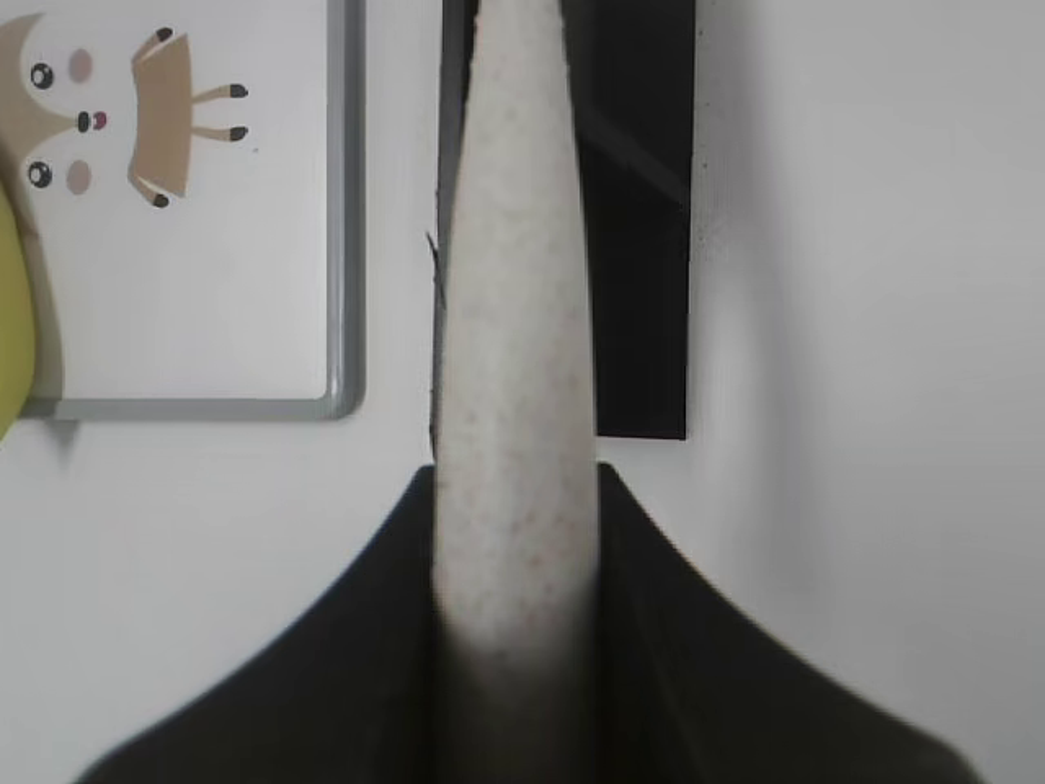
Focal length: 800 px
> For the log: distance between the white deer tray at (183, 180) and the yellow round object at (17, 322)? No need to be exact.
8 centimeters
